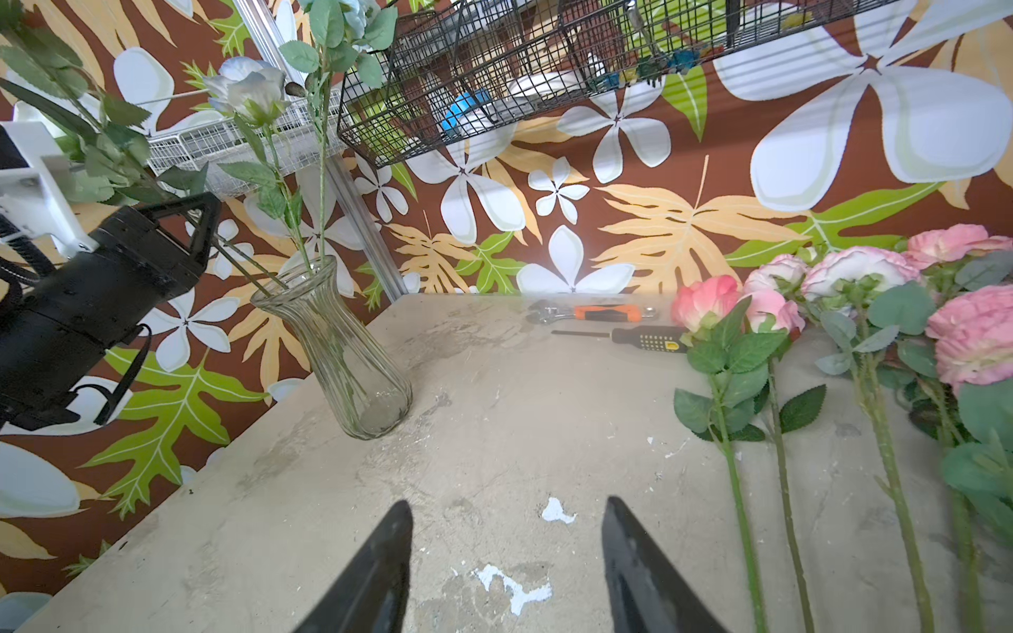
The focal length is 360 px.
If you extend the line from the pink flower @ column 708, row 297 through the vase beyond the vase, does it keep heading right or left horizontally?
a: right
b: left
b
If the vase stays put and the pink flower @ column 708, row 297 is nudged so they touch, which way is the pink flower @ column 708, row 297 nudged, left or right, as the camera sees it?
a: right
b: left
b
